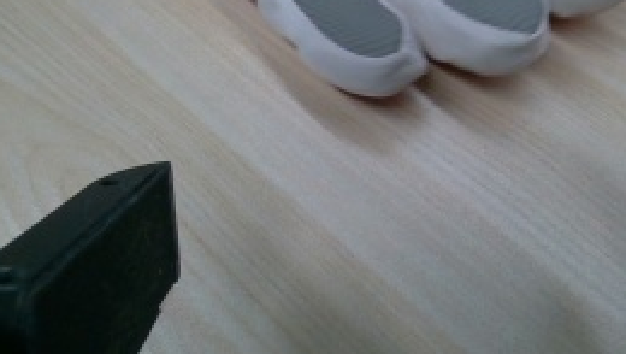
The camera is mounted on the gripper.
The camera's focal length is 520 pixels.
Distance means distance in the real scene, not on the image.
Pixel 87,314 lies at a distance from pixel 405,10 of about 0.099 m.
Pixel 355,338 lies at a distance from pixel 384,181 of about 0.039 m.
Pixel 424,15 lies at a distance from pixel 482,273 of about 0.065 m.
